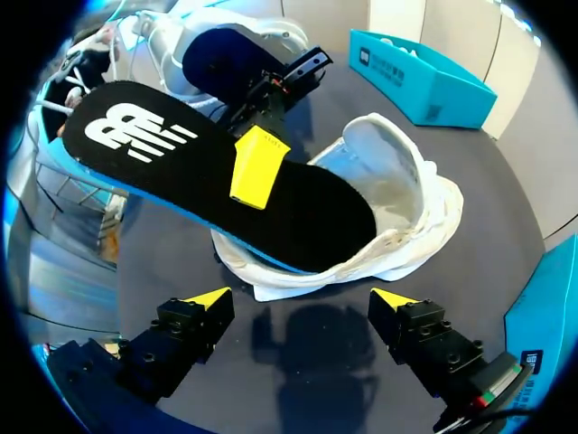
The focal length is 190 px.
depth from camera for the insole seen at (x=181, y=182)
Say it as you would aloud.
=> seven centimetres
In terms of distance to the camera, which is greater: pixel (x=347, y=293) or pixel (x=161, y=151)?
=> pixel (x=347, y=293)
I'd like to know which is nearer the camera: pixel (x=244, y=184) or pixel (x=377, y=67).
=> pixel (x=244, y=184)
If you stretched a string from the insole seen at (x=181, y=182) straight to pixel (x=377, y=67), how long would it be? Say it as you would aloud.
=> fifty-one centimetres
